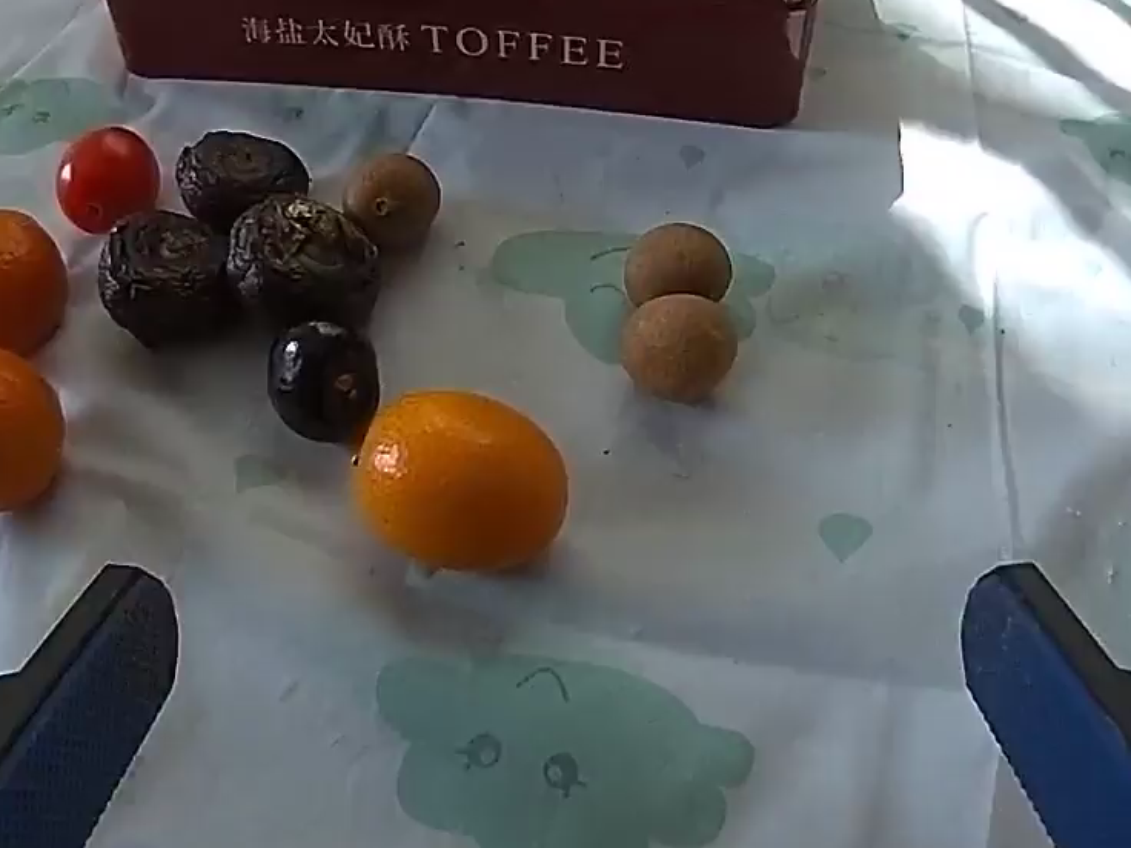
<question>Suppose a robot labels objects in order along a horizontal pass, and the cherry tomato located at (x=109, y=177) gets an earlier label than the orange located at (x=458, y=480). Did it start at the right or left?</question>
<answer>left</answer>
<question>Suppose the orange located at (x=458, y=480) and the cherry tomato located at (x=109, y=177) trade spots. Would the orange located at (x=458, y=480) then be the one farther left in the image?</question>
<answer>yes</answer>
